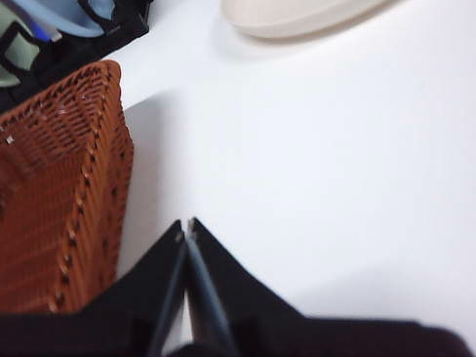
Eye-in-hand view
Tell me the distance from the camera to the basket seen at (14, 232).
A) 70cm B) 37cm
B
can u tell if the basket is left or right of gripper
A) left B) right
A
